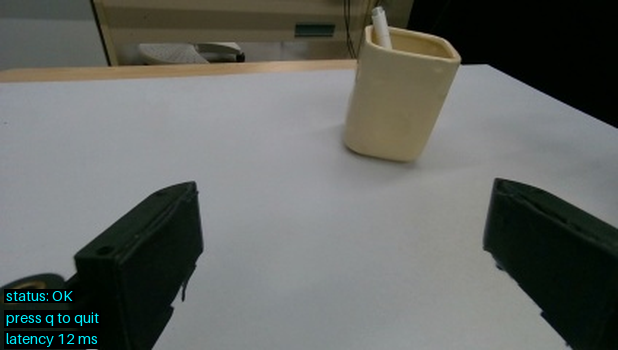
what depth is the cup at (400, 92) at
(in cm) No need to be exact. 28
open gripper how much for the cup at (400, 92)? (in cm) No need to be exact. 8
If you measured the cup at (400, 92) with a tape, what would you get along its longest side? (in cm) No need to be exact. 13
